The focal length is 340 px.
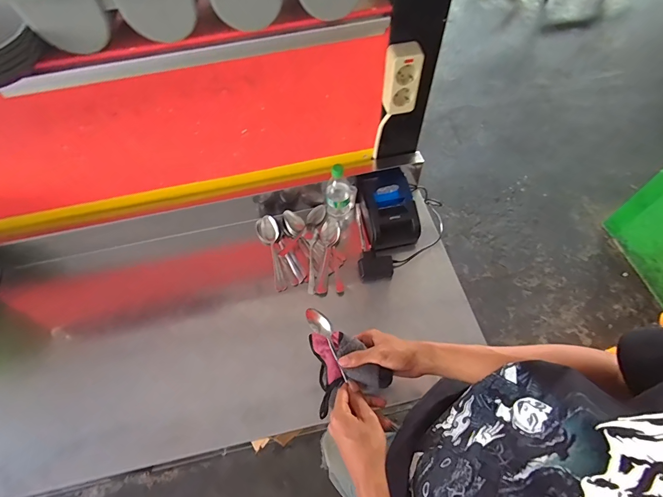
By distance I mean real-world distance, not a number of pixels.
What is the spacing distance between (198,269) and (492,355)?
0.679 metres

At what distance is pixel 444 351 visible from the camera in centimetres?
50.4

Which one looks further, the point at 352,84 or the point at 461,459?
the point at 352,84

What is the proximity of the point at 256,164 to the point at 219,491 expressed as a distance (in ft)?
3.905

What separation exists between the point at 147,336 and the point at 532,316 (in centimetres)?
157.0

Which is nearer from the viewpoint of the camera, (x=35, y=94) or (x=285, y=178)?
(x=35, y=94)

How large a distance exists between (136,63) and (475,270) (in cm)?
164.0

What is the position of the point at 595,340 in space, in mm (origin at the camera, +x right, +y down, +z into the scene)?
(1165, 409, 1524)

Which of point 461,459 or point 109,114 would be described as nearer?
point 461,459

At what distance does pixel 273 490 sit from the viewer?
1.272m

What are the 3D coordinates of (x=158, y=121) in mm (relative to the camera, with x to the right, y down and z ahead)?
(-311, -229, 621)

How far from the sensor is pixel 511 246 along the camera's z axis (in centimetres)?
176.7

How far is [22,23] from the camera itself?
45.6 centimetres

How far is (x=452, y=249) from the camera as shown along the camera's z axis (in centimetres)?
180.8

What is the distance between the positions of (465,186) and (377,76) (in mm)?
1503

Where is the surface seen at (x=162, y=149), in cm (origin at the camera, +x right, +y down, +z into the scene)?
(-33.6, -19.6, 68.5)

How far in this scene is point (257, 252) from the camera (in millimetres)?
863

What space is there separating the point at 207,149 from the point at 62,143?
246 millimetres

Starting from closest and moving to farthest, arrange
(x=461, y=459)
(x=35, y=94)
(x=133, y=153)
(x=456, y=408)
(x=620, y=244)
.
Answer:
(x=461, y=459) < (x=456, y=408) < (x=35, y=94) < (x=133, y=153) < (x=620, y=244)

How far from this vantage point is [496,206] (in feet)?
6.260

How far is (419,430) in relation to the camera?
21.46 inches

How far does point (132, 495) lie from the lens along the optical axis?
50.36 inches

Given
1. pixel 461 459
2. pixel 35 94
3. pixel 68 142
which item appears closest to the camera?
pixel 461 459
